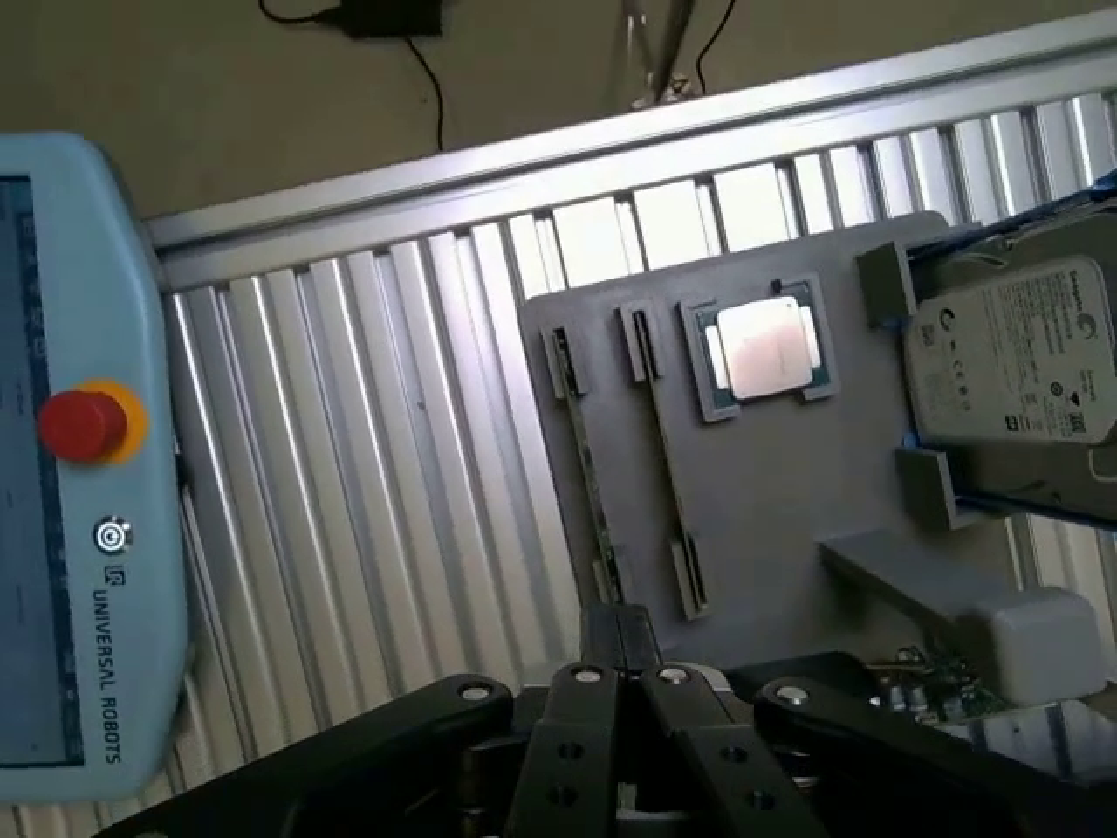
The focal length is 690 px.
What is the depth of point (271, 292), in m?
0.333
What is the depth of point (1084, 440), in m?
0.221
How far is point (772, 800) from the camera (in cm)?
7.4
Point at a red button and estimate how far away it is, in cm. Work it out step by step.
Location: (82, 426)
Opposite edges: (82, 391), (82, 461)
Span in the image = 461 - 391 = 70 px
Actual span ≈ 2.8 cm
Depth = focal length × actual span / span in the image = 690 × 2.8 / 70 = 27.6 cm
